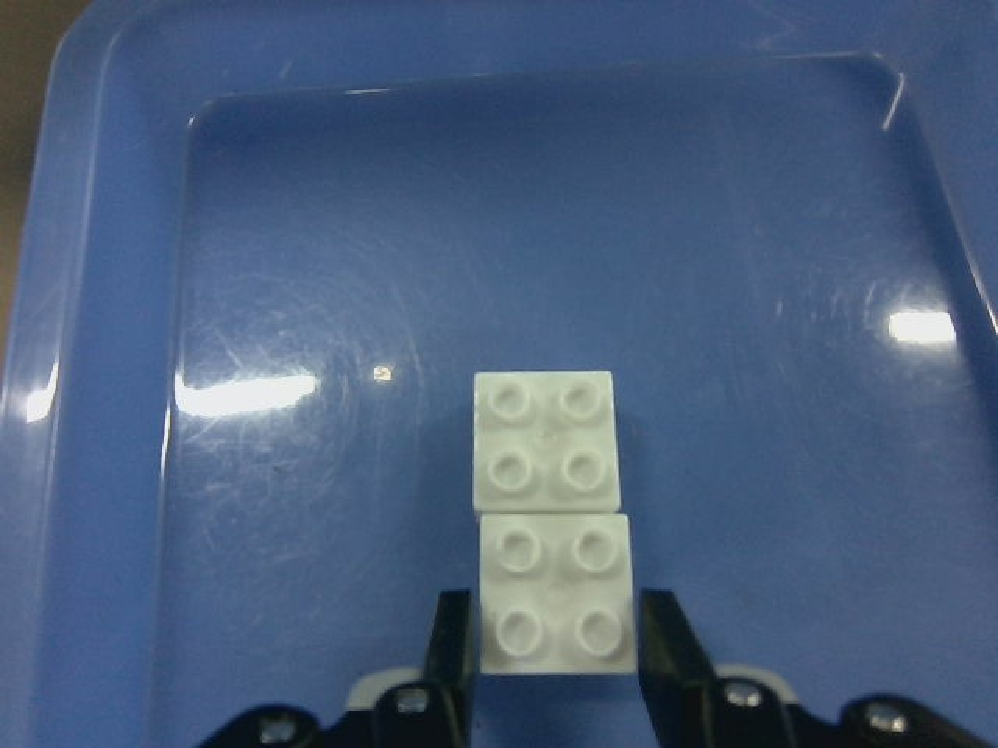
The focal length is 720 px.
Looking at the white block at [546, 469], how wide is it?
A) 0.032 metres
B) 0.256 metres
C) 0.128 metres
D) 0.064 metres
Answer: A) 0.032 metres
How far does the camera sit from the blue tray at [314, 625]?
A) 0.081 metres
B) 0.168 metres
Answer: B) 0.168 metres
